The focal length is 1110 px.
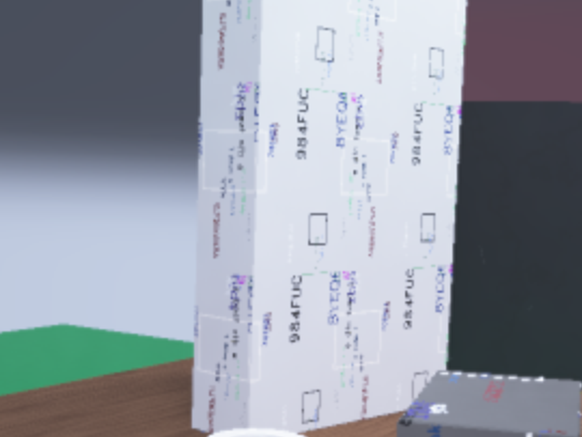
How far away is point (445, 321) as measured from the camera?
791 mm

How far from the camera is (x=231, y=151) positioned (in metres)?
0.66

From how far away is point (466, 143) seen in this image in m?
1.07

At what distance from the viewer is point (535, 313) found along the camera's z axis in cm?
103.0

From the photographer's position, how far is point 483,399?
43.5 cm

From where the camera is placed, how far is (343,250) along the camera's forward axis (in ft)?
2.32

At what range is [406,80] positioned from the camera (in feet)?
2.44

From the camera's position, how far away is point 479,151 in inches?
41.69

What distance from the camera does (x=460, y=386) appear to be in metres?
0.46
